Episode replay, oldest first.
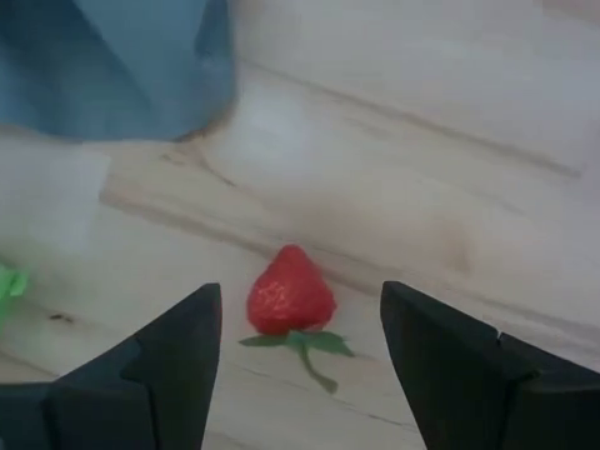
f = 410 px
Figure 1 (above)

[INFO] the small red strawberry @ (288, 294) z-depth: 6 inches
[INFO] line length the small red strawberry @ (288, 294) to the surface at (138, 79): 4 inches
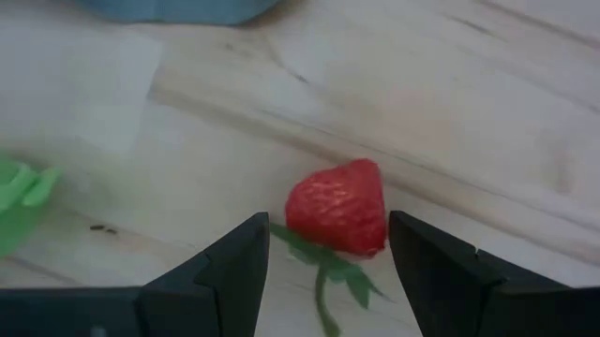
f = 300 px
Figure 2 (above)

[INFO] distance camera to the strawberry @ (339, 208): 4 inches
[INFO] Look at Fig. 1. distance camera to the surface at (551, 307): 7 inches
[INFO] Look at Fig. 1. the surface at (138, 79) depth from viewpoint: 6 inches
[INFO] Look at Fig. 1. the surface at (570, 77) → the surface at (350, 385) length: 6 inches
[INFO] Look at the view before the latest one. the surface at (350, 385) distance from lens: 7 inches
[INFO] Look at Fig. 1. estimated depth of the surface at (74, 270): 7 inches
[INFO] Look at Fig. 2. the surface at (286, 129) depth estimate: 4 inches
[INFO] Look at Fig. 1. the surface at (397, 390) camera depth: 7 inches
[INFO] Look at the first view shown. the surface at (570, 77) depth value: 7 inches
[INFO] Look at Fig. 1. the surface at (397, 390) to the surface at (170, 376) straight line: 5 inches
